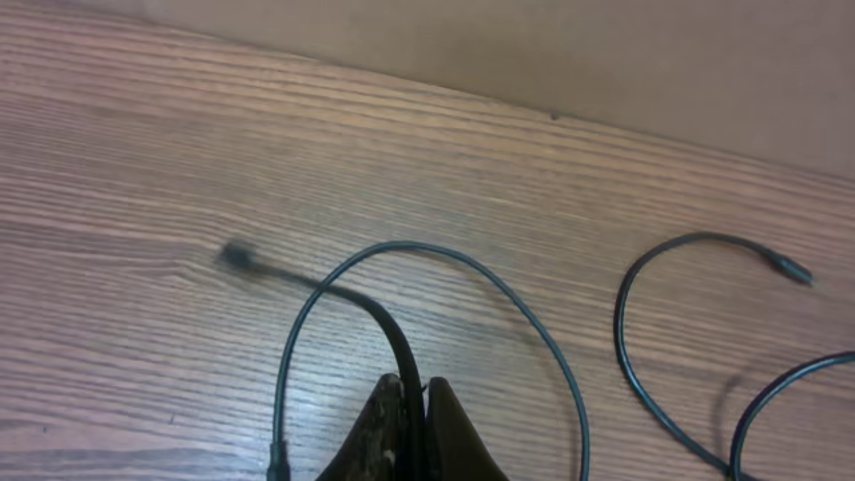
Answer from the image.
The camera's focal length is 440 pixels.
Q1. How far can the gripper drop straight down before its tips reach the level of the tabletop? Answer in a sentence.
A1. I'd estimate 144 mm.

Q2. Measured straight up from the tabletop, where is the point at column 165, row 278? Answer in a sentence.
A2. It's 0 mm up.

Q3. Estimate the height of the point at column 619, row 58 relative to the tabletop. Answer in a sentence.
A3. Its height is 52 mm.

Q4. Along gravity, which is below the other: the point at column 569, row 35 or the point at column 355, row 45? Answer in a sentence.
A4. The point at column 355, row 45 is lower.

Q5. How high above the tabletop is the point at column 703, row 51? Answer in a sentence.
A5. It's 70 mm up.

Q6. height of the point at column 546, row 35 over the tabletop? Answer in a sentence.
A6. It's 56 mm up.

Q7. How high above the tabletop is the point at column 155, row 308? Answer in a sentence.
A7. Its height is 0 mm.

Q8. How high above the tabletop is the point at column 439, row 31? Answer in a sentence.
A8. It's 42 mm up.

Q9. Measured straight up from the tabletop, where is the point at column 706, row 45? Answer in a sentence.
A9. It's 75 mm up.

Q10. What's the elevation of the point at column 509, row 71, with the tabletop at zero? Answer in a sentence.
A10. It's 24 mm up.

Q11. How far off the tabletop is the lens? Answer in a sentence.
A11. The camera is at 245 mm.

